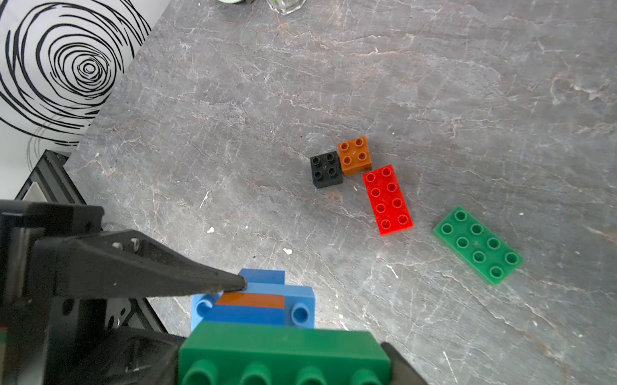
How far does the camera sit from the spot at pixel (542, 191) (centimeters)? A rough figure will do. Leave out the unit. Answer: 27
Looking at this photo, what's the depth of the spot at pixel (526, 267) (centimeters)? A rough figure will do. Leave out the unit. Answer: 26
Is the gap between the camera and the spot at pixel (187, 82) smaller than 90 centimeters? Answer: yes
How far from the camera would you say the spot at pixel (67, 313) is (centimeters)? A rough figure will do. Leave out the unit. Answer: 10
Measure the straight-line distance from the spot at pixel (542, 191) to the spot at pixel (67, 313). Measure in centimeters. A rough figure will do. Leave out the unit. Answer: 36
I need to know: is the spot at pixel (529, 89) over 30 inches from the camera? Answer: no
